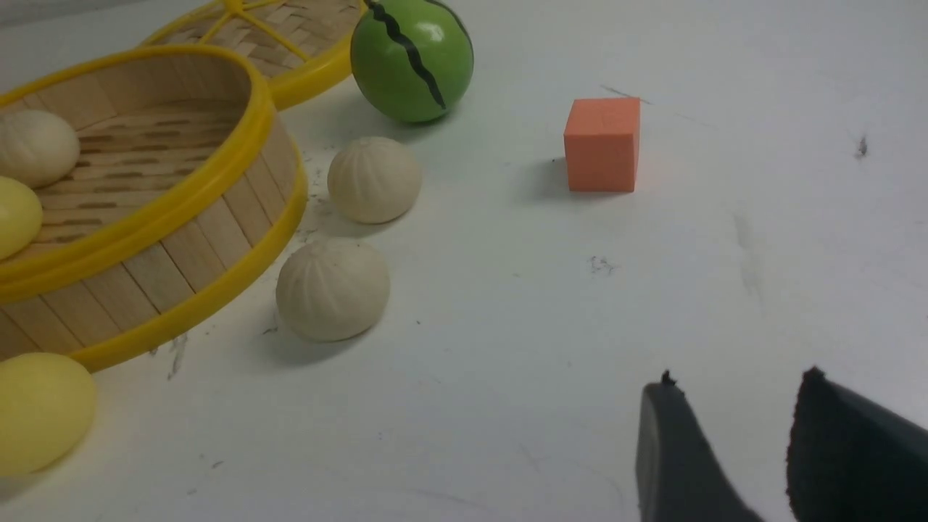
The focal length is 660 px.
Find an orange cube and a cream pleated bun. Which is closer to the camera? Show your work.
Orange cube: pixel (602, 145), depth ~ 32.4 cm
Cream pleated bun: pixel (32, 145), depth ~ 38.6 cm
Comparison: 32.4 < 38.6
Answer: orange cube
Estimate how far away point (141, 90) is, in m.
0.433
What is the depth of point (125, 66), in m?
0.430
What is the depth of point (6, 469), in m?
0.265
